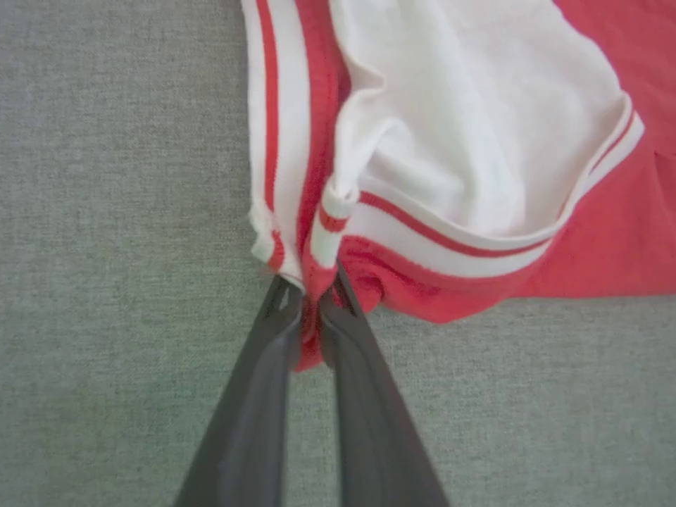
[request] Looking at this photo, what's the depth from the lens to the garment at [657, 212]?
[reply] 0.140 meters
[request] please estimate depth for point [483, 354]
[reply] 0.128 meters
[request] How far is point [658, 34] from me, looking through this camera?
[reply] 0.153 meters
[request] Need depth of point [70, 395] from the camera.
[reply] 0.104 meters
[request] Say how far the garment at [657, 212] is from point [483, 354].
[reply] 0.088 meters
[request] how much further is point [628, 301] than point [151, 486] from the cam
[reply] 0.032 meters
